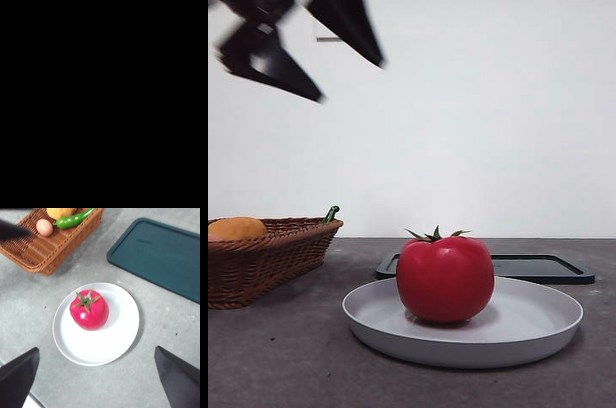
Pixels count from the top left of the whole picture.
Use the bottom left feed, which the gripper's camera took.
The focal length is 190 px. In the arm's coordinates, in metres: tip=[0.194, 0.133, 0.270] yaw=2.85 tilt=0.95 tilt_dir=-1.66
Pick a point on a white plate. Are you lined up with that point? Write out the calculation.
White plate: at (123, 333)
Spot straight below the gripper: (135, 397)
Offset right in the image ≈ -0.010 m
Offset up in the image ≈ 0.115 m
Image right, in the arm's axes = (cos(yaw), sin(yaw)) = (cos(2.85), sin(2.85)) = (-0.958, 0.287)
Image up, in the arm's axes = (-sin(yaw), cos(yaw)) = (-0.287, -0.958)
Move = offset right × image right + offset up × image up = -0.010 × (-0.958, 0.287) + 0.115 × (-0.287, -0.958) = (-0.023, -0.113) m
Target = tip + move = (0.194, 0.133) + (-0.023, -0.113) = (0.171, 0.020) m
Distance to move = √((-0.023)² + (-0.113)²) = 0.115 m
Lined up (within 0.02 m)? 0.115 ≥ 0.02, so no
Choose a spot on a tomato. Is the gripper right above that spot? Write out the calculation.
Tomato: at (88, 311)
Spot straight below the gripper: (135, 397)
Offset right in the image ≈ -0.066 m
Offset up in the image ≈ 0.142 m
Image right, in the arm's axes = (cos(yaw), sin(yaw)) = (cos(2.85), sin(2.85)) = (-0.958, 0.287)
Image up, in the arm's axes = (-sin(yaw), cos(yaw)) = (-0.287, -0.958)
Move = offset right × image right + offset up × image up = -0.066 × (-0.958, 0.287) + 0.142 × (-0.287, -0.958) = (0.022, -0.155) m
Target = tip + move = (0.194, 0.133) + (0.022, -0.155) = (0.216, -0.022) m
Distance to move = √(0.022² + (-0.155)²) = 0.157 m
Lined up (within 0.02 m)? 0.157 ≥ 0.02, so no
